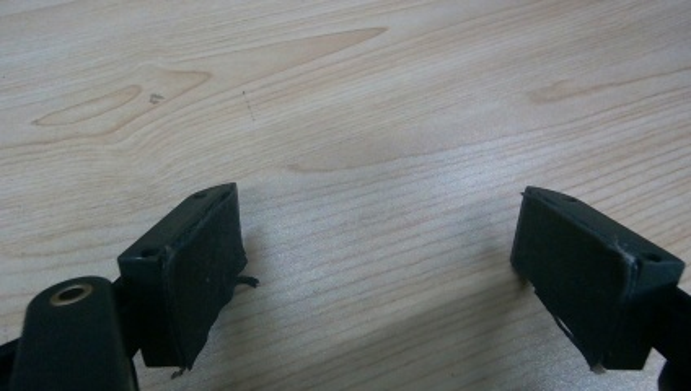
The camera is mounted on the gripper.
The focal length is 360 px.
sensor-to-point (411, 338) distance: 4 in
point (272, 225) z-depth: 5 in
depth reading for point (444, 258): 5 in
